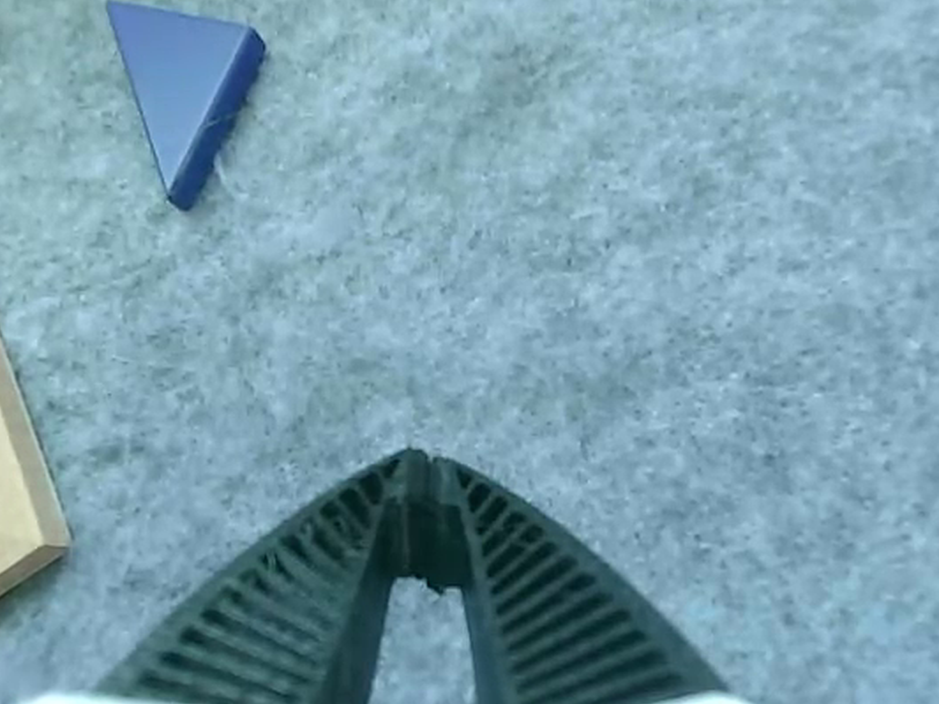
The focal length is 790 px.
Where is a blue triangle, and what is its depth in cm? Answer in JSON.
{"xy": [187, 76], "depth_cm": 19.2}
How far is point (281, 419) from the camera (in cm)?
16.7
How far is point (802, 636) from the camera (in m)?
0.134
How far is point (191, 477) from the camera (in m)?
0.168
